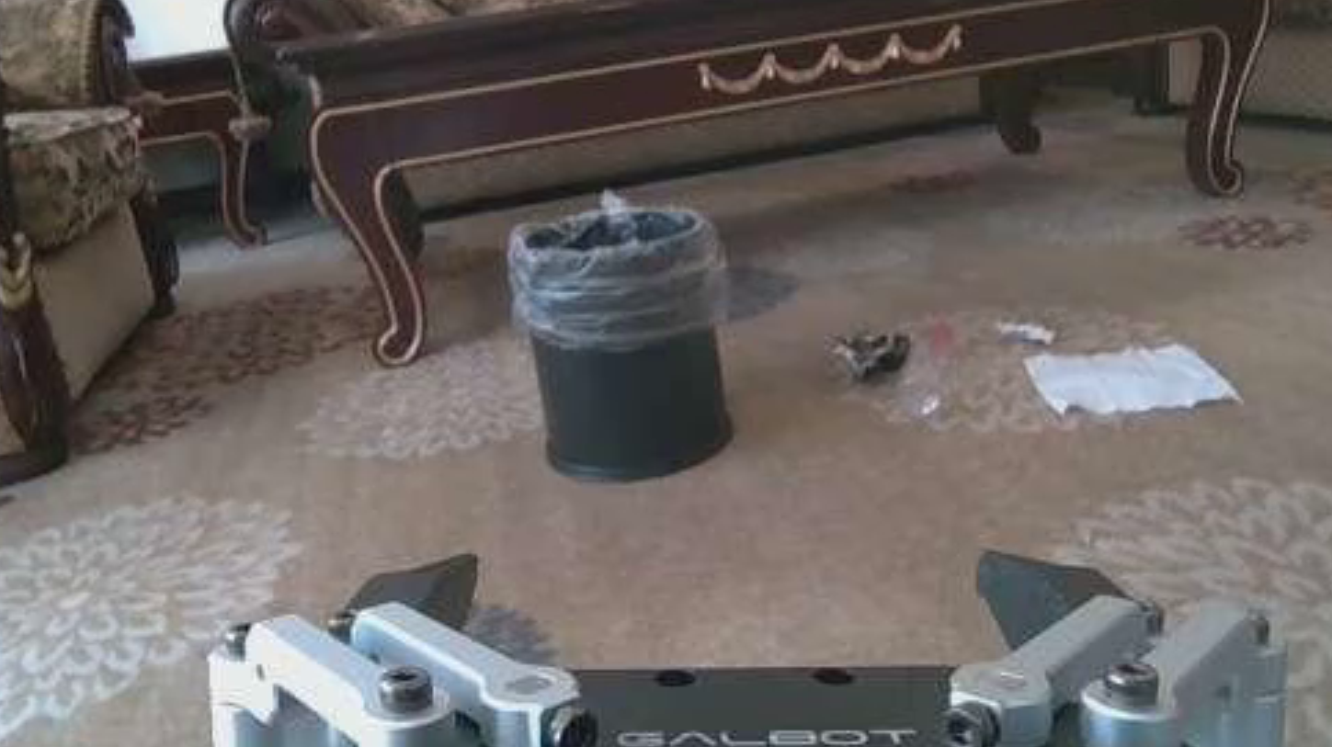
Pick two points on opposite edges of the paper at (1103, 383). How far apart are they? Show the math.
Actual size ~ 21.4 cm
Endpoints: (1034, 388), (1224, 375)
Apparent size = sqrt((1224 - 1034)**2 + (388 - 375)**2) = 190 px
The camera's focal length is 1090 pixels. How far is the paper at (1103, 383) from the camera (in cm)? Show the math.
Depth = focal length * actual size / apparent size = 1090 * 21.4 / 190 = 122.8 cm
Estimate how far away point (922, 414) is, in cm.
127.6
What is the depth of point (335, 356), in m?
1.821
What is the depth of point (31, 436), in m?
1.438
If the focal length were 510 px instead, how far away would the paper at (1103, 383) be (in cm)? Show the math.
Depth = focal length * actual size / apparent size = 510 * 21.4 / 190 = 57.4 cm
